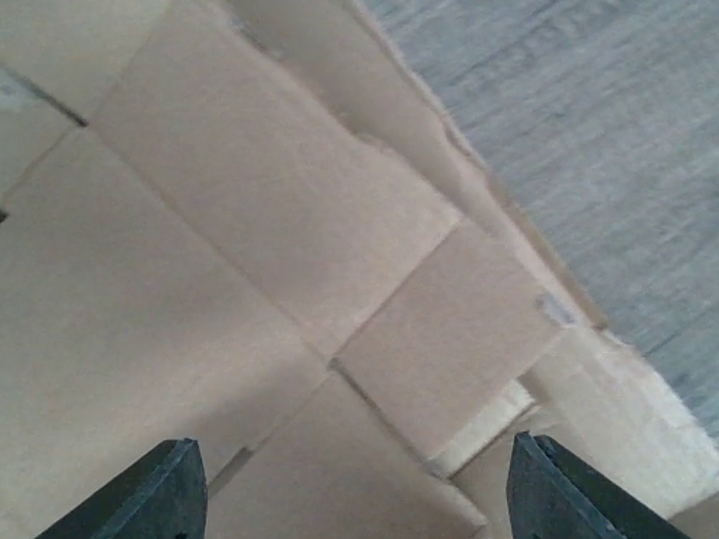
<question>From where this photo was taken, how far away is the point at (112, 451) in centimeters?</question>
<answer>17.2 centimetres.</answer>
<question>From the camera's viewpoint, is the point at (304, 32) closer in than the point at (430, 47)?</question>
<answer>Yes.</answer>
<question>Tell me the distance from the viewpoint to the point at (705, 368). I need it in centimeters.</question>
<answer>21.0 centimetres.</answer>
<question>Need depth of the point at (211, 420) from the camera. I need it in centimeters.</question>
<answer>17.2 centimetres.</answer>
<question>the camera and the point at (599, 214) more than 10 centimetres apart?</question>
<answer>Yes.</answer>
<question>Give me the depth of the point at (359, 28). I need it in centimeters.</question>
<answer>18.4 centimetres.</answer>
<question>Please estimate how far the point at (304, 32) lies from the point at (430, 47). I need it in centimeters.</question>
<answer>6.1 centimetres.</answer>
